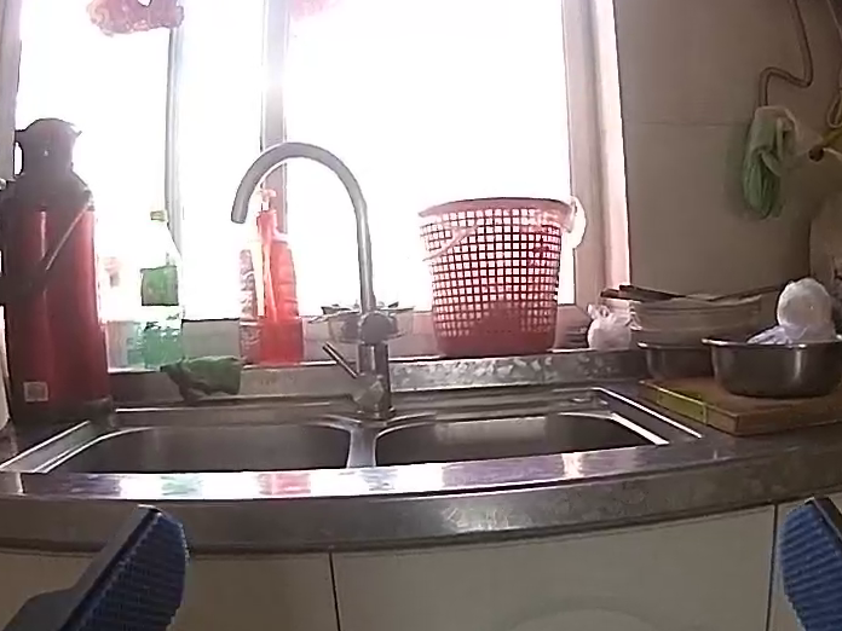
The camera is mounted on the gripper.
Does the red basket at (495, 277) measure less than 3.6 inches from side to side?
No.

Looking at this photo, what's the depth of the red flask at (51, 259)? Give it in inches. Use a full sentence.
The distance between the lens and the red flask at (51, 259) is 34.3 inches.

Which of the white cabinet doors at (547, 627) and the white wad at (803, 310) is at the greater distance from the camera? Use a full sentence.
Of the white cabinet doors at (547, 627) and the white wad at (803, 310), the one with the larger depth is the white wad.

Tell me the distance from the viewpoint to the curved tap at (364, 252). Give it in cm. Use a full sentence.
The curved tap at (364, 252) has a depth from the camera of 96.8 centimetres.

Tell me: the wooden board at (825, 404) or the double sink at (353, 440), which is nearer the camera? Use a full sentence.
When the wooden board at (825, 404) and the double sink at (353, 440) are compared by distance to the camera, the closer is the wooden board.

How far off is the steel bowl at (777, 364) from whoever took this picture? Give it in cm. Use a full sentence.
The camera sees the steel bowl at (777, 364) at a depth of 78.2 centimetres.

